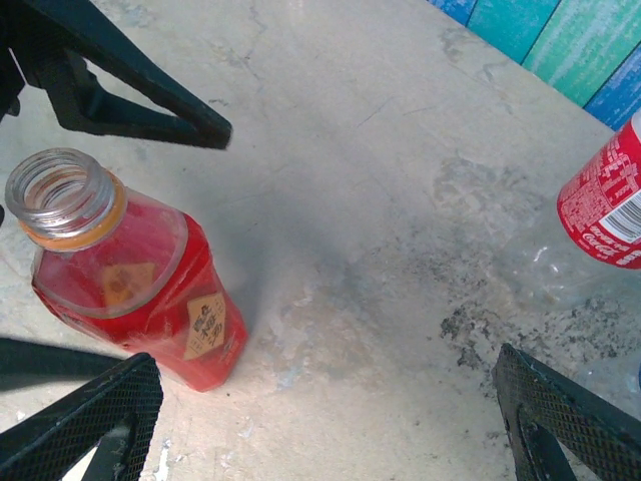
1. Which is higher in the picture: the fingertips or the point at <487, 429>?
The fingertips.
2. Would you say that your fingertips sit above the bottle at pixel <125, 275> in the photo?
No.
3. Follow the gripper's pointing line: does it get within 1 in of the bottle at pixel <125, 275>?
No.
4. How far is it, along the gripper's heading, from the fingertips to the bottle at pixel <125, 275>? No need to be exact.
About 5 cm.
